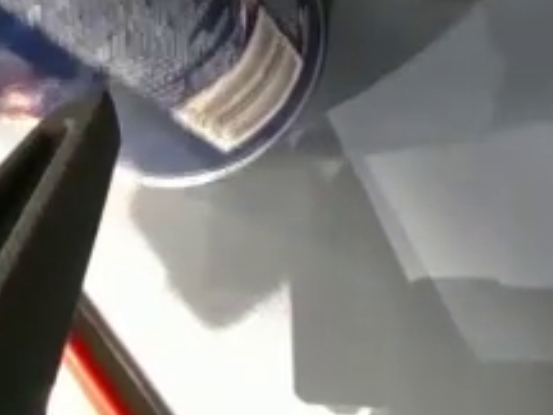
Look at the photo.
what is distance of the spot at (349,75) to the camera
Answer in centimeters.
~20.5 cm
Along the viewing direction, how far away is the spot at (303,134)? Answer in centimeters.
~20.4 cm
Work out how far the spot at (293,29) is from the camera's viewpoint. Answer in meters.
~0.173 m
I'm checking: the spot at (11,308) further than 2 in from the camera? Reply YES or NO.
YES
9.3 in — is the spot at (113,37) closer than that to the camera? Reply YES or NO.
YES
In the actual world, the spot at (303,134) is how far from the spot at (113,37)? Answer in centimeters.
~9.3 cm
